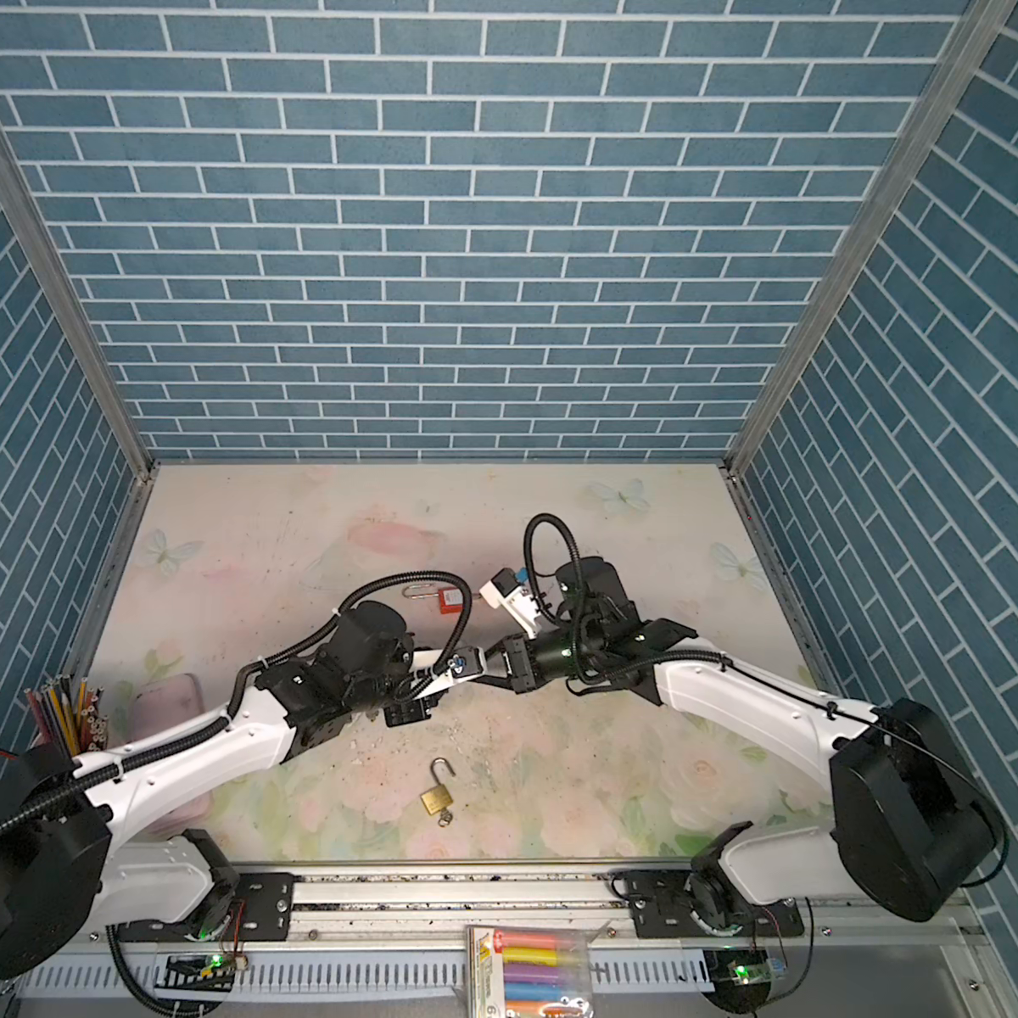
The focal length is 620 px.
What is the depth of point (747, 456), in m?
1.247
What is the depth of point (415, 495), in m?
1.204
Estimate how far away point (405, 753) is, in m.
0.877
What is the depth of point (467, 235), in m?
0.920
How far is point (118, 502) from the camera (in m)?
1.197
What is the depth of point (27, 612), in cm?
90.9
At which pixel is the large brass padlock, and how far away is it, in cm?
(437, 800), 83.9 cm
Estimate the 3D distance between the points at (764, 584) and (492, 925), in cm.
70.5
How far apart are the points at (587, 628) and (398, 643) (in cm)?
20.6
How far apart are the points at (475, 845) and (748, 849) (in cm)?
32.7
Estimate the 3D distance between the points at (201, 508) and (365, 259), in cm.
54.3
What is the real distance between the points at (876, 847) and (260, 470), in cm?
106.8
